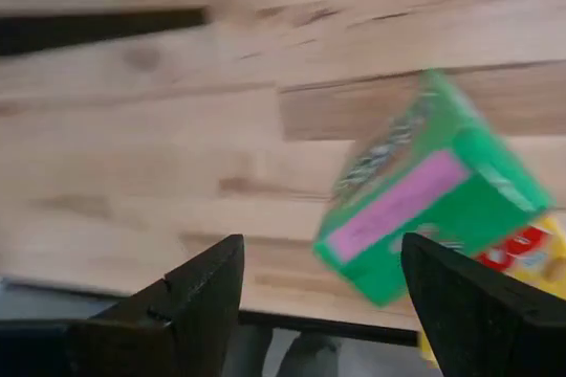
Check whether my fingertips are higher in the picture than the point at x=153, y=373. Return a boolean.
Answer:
true
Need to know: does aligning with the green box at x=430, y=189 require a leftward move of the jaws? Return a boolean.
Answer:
false
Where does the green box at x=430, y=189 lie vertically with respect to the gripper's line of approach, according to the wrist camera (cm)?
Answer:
up: 1.8
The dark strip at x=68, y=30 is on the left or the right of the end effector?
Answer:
left
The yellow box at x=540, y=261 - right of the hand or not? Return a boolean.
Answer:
true
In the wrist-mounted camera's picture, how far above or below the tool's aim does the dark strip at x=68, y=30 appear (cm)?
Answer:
up: 7.9
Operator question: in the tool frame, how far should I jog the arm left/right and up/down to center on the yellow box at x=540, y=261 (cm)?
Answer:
right: 9.6, then down: 2.5
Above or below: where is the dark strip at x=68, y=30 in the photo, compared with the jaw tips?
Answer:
above
